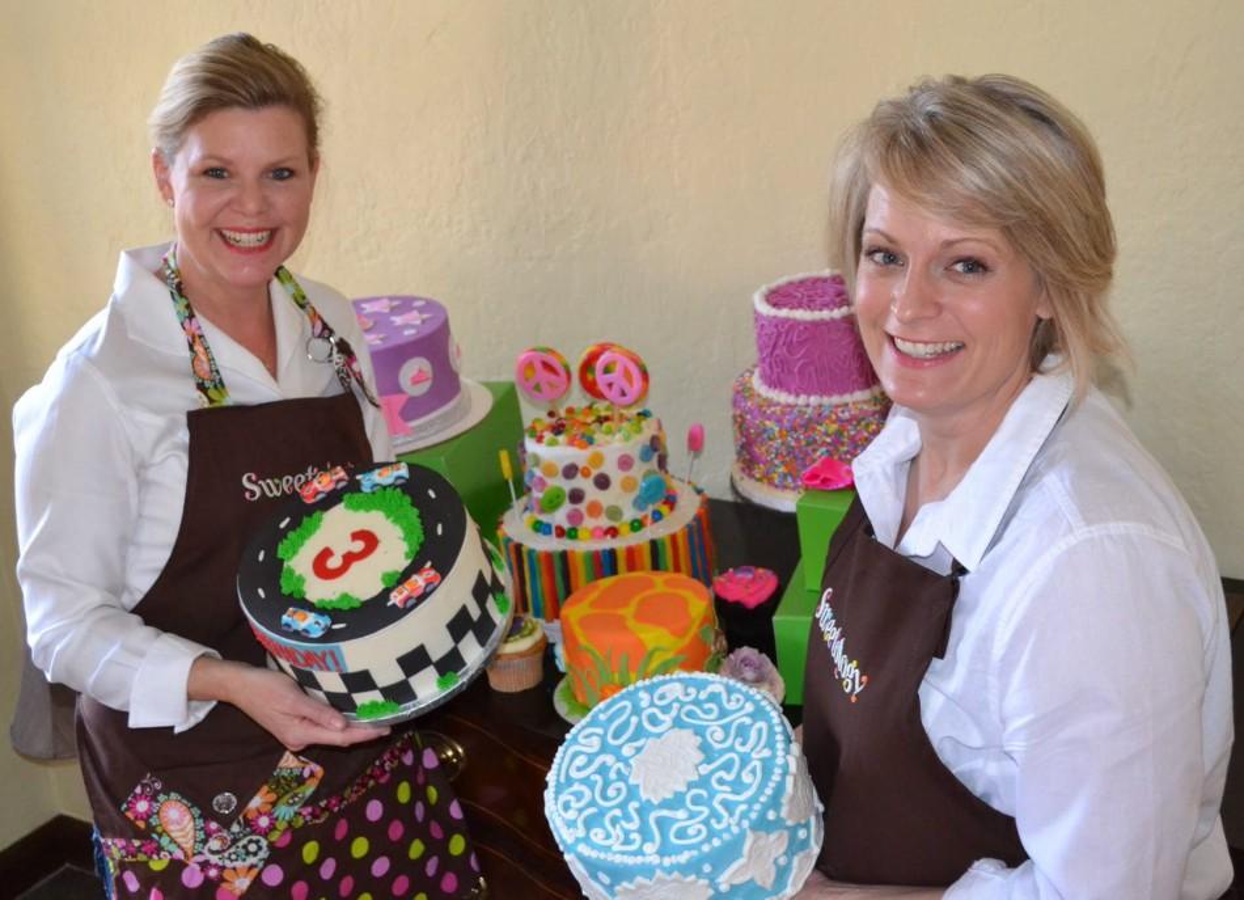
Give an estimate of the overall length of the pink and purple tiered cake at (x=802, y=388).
around 1.0 ft
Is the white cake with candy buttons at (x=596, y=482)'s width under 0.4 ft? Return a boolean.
false
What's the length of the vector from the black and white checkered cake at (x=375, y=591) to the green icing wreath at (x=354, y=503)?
Looks like 0.4 ft.
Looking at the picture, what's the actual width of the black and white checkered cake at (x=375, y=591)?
It's about 0.8 ft across.
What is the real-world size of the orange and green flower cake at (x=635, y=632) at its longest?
Roughly 0.6 ft.
